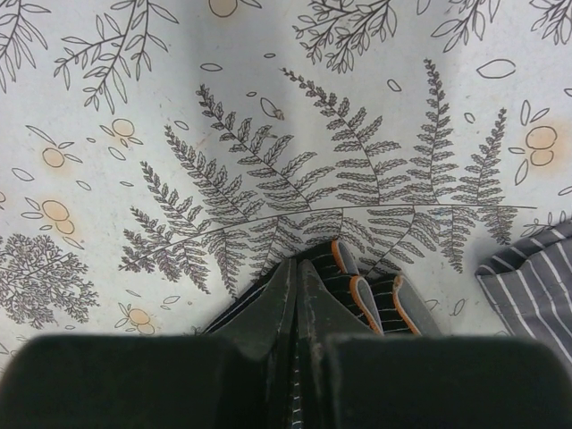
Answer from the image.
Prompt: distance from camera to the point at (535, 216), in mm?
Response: about 130 millimetres

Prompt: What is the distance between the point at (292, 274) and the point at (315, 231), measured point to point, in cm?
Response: about 3 centimetres

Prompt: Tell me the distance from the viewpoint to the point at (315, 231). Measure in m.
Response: about 0.15 metres

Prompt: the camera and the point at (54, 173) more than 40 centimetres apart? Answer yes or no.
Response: no

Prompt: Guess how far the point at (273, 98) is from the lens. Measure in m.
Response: about 0.13 metres

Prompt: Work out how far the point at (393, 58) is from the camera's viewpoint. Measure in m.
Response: about 0.11 metres

